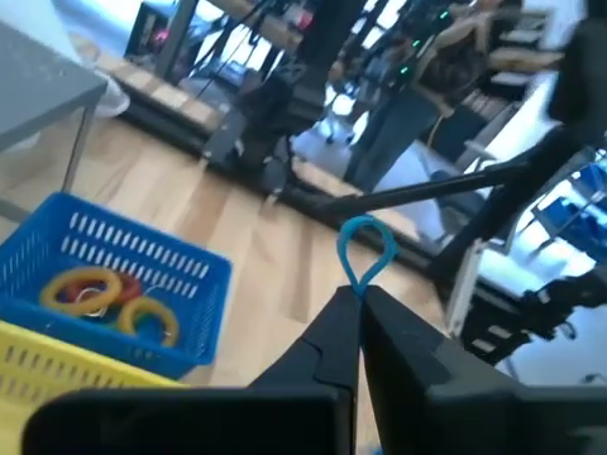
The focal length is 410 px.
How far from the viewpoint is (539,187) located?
0.571 metres

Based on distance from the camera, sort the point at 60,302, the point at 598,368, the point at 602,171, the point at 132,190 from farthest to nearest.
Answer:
the point at 602,171 > the point at 598,368 > the point at 132,190 > the point at 60,302

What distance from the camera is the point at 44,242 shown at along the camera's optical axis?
32.6 centimetres

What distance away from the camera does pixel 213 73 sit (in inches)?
95.63

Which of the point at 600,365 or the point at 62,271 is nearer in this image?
the point at 62,271

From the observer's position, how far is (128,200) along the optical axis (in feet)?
1.492

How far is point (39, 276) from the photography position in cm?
32.8

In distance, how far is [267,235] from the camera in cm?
54.0

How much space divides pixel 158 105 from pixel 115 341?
0.442 m

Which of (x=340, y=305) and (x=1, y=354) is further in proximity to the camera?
(x=1, y=354)

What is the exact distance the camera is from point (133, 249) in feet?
1.173

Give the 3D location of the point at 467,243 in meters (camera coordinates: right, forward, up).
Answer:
(0.263, 0.643, -0.025)

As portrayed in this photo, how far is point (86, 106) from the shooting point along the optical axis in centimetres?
29.9

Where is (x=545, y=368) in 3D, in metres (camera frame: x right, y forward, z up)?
(1.609, 2.607, -0.937)

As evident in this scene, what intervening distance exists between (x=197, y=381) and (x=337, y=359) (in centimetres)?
30.3

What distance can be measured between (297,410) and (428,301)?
2.080ft

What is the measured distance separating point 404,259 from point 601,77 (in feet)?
1.572

